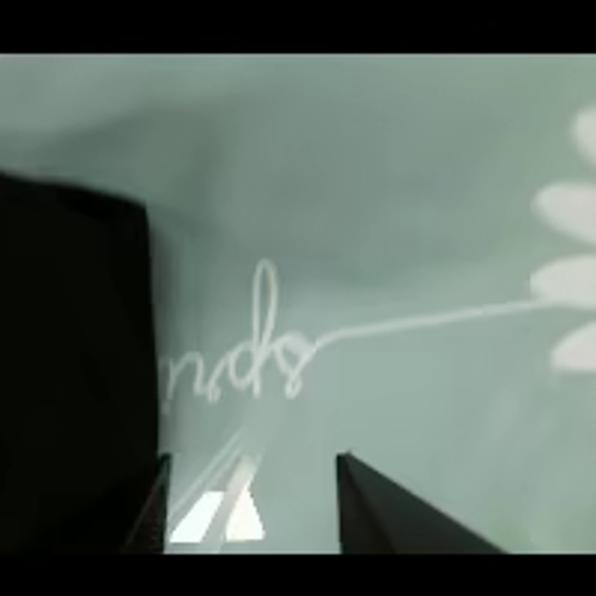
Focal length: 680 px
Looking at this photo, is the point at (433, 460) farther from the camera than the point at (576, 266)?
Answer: yes
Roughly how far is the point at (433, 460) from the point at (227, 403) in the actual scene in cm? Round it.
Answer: Looks like 7 cm.
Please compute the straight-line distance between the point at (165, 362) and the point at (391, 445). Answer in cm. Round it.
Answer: roughly 8 cm
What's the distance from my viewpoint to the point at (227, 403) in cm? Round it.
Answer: Its depth is about 24 cm.
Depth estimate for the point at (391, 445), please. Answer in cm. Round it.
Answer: It's about 23 cm away.
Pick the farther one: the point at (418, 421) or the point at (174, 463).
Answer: It's the point at (174, 463).
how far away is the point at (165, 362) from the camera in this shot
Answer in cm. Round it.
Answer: It's 24 cm away.
